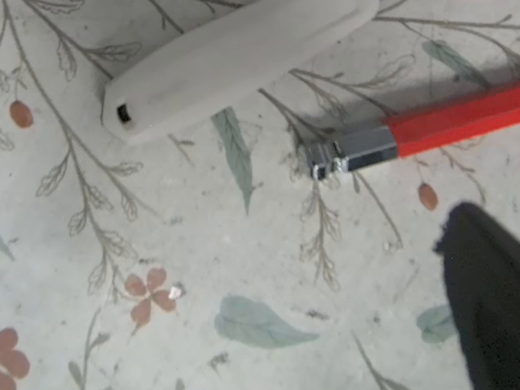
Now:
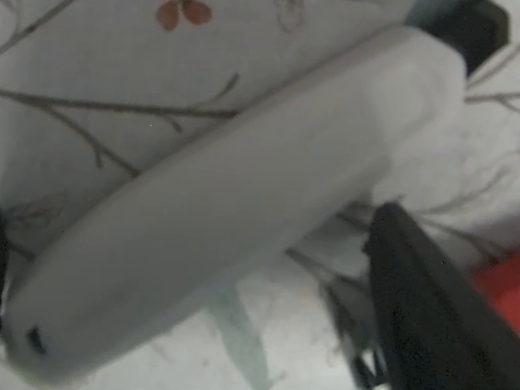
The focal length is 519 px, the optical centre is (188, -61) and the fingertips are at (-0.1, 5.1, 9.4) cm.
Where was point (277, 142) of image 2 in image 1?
[270, 19]
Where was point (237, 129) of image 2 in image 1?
[247, 11]
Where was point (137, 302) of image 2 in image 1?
[185, 94]
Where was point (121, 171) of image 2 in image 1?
[175, 32]
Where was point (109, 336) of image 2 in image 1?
[168, 112]
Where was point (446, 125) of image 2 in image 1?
[368, 21]
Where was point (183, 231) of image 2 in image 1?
[216, 56]
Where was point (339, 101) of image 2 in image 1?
out of view
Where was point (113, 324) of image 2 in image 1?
[170, 105]
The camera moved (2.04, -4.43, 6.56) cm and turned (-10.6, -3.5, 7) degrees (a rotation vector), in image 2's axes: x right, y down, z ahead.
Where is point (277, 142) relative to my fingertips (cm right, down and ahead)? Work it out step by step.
In image 1: (270, 19)
Lens distortion: small
Corrected for the turn = (270, 19) rotated by (10.6, 3.5, -7) degrees = (305, -90)
Disparity in y = -90 − 142 = -232 px
Pixels from centre = -90 − (-61) = -29 px
Depth = (focal length × move down − pixels from centre × move ahead) / disparity = (519 × (-4.43) − (-29) × 6.56) / (-232) = (-2299.17 − (-190.24)) / (-232) = -2108.93 / (-232) = 9.1 cm
Right of the camera ≈ 1.6 cm
Down from the camera ≈ 3.3 cm
Offset = (right, down, depth) − fingertips = (1.6, 3.3, 9.1) − (-0.1, 5.1, 9.4) = (1.7, -1.8, -0.3) cm
Between the fingers? maybe
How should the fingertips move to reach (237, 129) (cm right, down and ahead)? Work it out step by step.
In image 1: (247, 11)
Lens distortion: small
Corrected for the turn = (247, 11) rotated by (10.6, 3.5, -7) degrees = (281, -95)
Disparity in y = -95 − 129 = -224 px
Pixels from centre = -95 − (-61) = -34 px
Depth = (focal length × move down − pixels from centre × move ahead) / disparity = (519 × (-4.43) − (-34) × 6.56) / (-224) = (-2299.17 − (-223.04)) / (-224) = -2076.13 / (-224) = 9.3 cm
Right of the camera ≈ 0.9 cm
Down from the camera ≈ 3.2 cm
Offset = (right, down, depth) − fingertips = (0.9, 3.2, 9.3) − (-0.1, 5.1, 9.4) = (1.0, -1.9, -0.1) cm
Between the fingers? maybe
